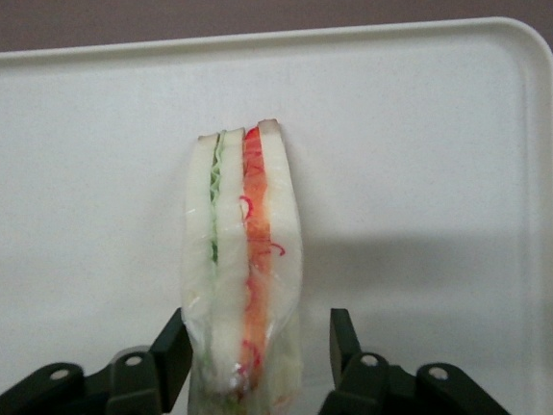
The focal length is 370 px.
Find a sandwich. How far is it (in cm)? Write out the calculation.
Position in the image: (242, 266)
Endpoints: (182, 274), (302, 274)
Size in pixels = 302 − 182 = 120 px
True size ≈ 4.6 cm
Depth = focal length × true size ÷ size in pixels = 370 × 4.6 ÷ 120 = 14.2 cm
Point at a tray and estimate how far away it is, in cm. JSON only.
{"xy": [443, 160], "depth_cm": 21.7}
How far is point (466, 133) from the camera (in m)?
0.22
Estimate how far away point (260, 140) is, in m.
0.18
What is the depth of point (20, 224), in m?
0.21
